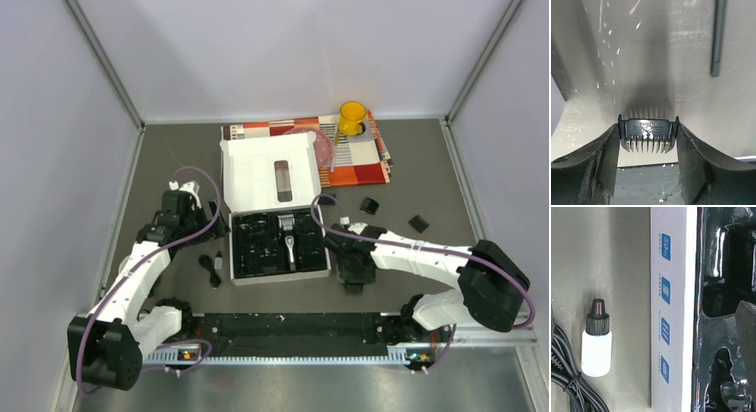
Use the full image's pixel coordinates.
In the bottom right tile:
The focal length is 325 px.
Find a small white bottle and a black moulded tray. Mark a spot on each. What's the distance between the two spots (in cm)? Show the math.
Small white bottle: pixel (597, 348), depth ≈ 22.2 cm
Black moulded tray: pixel (745, 270), depth ≈ 24.1 cm
Gap across the image ≈ 12.0 cm
Depth gap = 24.1 - 22.2 = 1.9 cm
Total distance = √(gap across the image² + depth gap²) = √(12.0² + 1.9²) = 12.1 cm
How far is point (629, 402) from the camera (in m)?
0.263
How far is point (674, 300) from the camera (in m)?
0.199
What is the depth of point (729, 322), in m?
0.209
